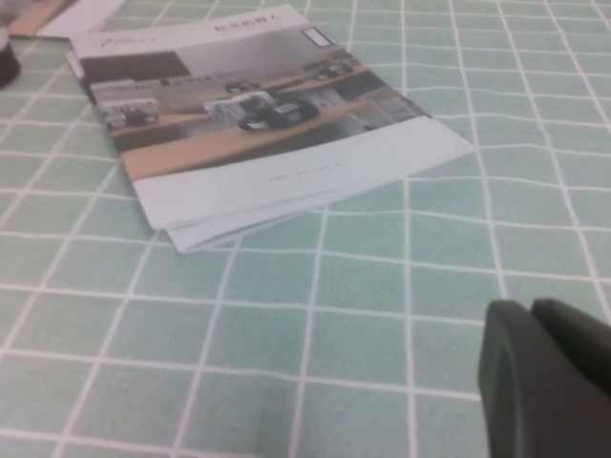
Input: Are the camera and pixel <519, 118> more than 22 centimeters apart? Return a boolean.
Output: true
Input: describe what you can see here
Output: a few printed sheets with a picture on the top one are lying on a pale green surface marked with a grid of white lines. a dark object, probably part of the gripper, pokes in at the lower right, and a bit of something dark and some more paper show at the top left. most of the surface in front is empty.
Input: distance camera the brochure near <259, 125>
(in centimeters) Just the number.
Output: 41.2
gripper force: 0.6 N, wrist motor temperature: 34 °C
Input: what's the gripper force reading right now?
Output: the gripper force reads 0.6 N.
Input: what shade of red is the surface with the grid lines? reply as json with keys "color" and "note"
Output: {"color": "pale green", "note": "the surface isn't red, it's a pale green with white grid lines"}
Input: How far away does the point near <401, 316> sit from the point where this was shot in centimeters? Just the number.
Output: 28.5
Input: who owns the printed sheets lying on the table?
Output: i can't tell who owns them from a photo.
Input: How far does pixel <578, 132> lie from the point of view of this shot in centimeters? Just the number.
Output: 40.6
